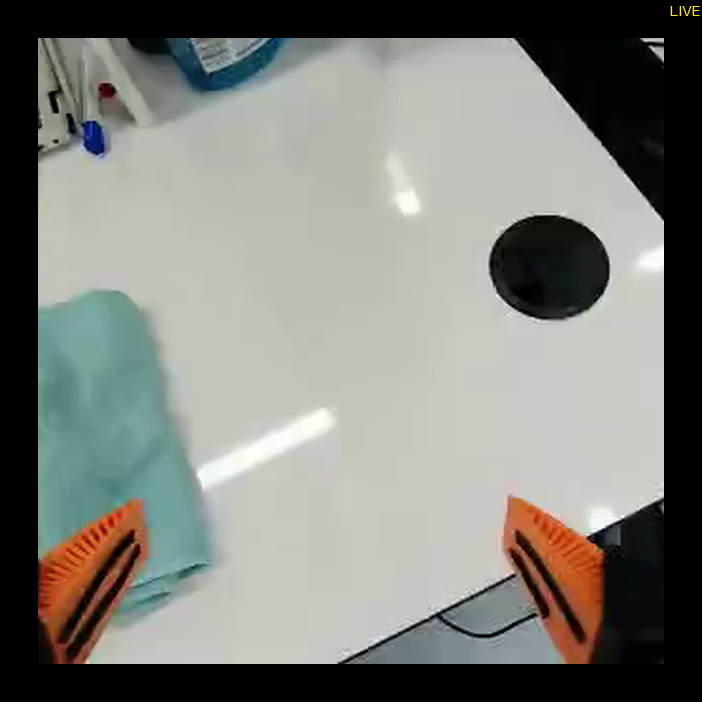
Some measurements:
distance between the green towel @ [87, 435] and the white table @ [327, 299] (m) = 0.206
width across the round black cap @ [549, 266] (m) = 0.088
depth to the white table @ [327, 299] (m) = 0.361
